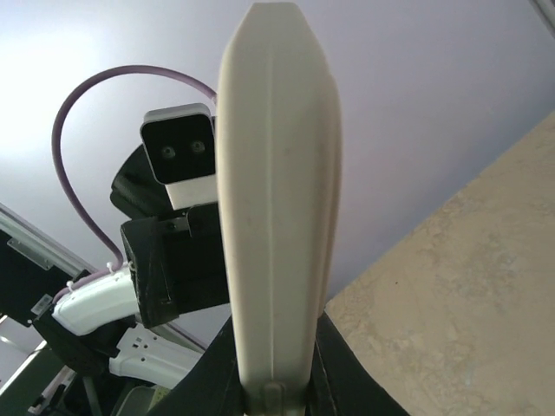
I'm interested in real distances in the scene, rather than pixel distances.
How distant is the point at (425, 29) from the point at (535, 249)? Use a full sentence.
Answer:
The point at (535, 249) and the point at (425, 29) are 0.411 m apart.
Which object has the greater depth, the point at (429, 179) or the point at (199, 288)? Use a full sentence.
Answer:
Comparing the point at (199, 288) and the point at (429, 179), the more distant object is the point at (429, 179).
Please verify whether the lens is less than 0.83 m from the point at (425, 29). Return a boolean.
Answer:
True
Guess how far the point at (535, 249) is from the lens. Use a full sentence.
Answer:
Looking through the camera, the point at (535, 249) is about 0.458 m away.
